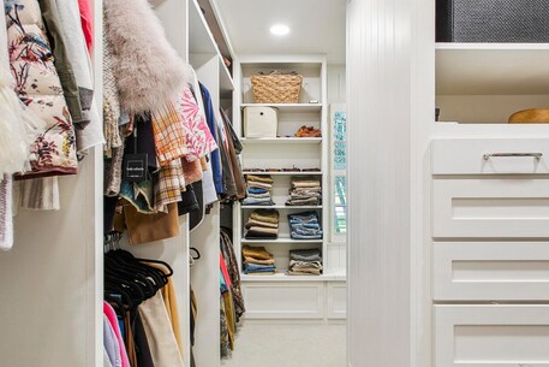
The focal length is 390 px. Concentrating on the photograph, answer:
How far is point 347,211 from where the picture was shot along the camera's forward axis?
2396 millimetres

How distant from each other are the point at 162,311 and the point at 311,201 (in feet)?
7.11

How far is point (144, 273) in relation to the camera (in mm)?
1447

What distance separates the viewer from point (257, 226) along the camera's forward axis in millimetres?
3439

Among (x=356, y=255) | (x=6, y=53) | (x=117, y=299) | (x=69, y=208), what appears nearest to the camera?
(x=6, y=53)

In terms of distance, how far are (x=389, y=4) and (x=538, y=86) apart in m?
0.66

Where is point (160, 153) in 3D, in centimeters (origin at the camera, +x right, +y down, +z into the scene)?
(-36, -9, 128)

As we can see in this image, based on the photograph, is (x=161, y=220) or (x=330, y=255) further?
(x=330, y=255)

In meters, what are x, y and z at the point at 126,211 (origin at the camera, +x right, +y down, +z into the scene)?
(-0.56, 0.11, 1.52)

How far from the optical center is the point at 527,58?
123 cm

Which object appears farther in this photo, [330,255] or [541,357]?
[330,255]

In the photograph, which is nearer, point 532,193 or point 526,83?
point 532,193

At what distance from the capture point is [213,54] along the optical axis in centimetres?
249

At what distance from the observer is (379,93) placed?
160cm

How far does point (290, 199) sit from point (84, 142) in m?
2.80

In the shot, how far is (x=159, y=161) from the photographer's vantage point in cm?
127

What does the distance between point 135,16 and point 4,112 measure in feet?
2.44

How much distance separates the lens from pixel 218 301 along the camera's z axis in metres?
2.43

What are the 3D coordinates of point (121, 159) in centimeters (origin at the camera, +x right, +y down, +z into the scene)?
(-46, -7, 122)

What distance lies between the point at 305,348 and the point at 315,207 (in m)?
1.17

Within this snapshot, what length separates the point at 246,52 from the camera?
3.48 meters

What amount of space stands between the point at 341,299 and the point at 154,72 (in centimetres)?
267

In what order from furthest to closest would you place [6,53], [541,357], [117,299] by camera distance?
[117,299] → [541,357] → [6,53]
